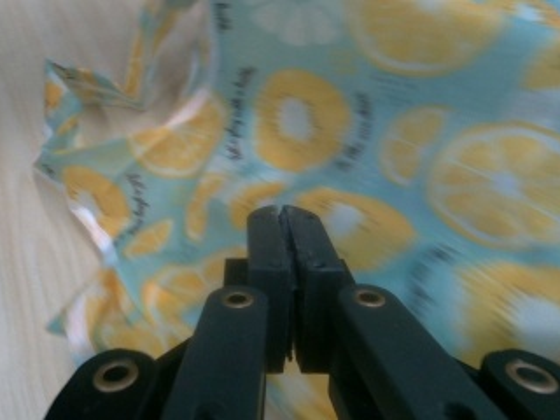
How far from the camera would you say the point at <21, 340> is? approximately 16.7cm
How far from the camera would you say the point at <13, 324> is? approximately 17.1cm
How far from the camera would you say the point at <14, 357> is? approximately 16.3cm
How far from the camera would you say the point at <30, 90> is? approximately 25.7cm
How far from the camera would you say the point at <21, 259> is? approximately 18.8cm
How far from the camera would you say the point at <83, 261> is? approximately 19.1cm
